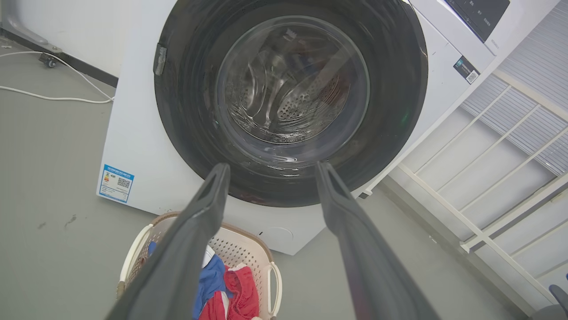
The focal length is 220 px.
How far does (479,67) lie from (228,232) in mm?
667

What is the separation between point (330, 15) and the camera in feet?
1.147

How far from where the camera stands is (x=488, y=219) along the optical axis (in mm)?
1486

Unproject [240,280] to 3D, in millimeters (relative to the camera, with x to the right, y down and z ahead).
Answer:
(-96, 290, 494)

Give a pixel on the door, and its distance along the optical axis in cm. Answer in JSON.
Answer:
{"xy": [186, 111], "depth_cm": 41.5}

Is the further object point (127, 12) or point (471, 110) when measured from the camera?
point (471, 110)

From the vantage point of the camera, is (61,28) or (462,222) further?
(462,222)

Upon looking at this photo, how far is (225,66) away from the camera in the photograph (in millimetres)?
409

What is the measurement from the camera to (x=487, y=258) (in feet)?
5.004

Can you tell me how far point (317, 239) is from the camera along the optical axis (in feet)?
2.989

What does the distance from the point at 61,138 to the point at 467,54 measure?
1.081 meters

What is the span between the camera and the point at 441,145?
163.2 cm

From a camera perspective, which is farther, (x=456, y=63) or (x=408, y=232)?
(x=408, y=232)

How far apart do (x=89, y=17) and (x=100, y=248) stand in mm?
889

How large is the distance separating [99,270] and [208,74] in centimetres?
48.1

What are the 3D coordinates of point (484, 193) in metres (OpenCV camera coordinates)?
(1.406, 0.276, 1.461)

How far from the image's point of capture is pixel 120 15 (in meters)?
0.816

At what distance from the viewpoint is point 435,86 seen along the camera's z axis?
1.436 feet

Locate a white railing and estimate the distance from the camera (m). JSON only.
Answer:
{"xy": [486, 237], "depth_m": 1.501}
